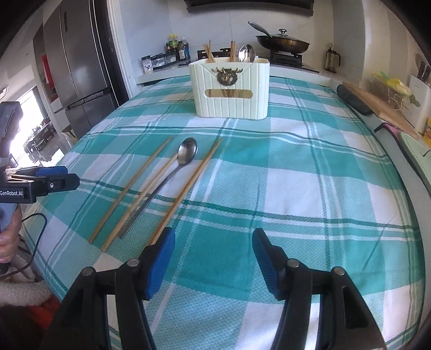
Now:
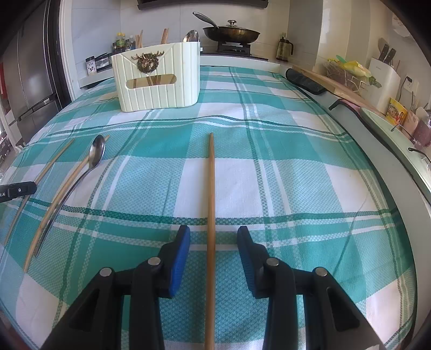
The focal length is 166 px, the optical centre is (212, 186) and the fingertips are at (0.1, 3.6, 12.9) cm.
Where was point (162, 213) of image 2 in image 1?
[255, 208]
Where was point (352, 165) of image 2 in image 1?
[387, 185]
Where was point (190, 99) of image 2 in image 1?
[262, 113]
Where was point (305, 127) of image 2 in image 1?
[354, 148]
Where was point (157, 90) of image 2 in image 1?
[235, 102]
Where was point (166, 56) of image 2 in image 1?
[245, 74]
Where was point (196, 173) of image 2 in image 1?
[277, 181]
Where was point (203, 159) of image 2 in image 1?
[281, 170]
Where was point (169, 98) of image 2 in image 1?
[245, 110]
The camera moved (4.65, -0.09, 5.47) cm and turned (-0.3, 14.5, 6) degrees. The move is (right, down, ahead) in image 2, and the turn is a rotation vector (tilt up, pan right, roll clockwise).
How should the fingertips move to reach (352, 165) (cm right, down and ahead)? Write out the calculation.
Match in image 1: (387, 185)
Lens distortion: too large to triangulate
Depth by eye ≈ 18.7 cm
Right of the camera ≈ 21.5 cm
Down from the camera ≈ -3.1 cm
From the fingertips = (right, down, depth) - fingertips = (21.5, -3.1, 18.7) - (0.1, 3.6, 12.9) = (21.4, -6.7, 5.8) cm
Would closing now pinch that exact spot? no
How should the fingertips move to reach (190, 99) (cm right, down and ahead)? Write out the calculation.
Match in image 1: (262, 113)
Lens distortion: too large to triangulate
Depth by eye ≈ 26.9 cm
Right of the camera ≈ -4.0 cm
Down from the camera ≈ -15.8 cm
From the fingertips = (right, down, depth) - fingertips = (-4.0, -15.8, 26.9) - (0.1, 3.6, 12.9) = (-4.1, -19.4, 14.0) cm
Would closing now pinch that exact spot? no
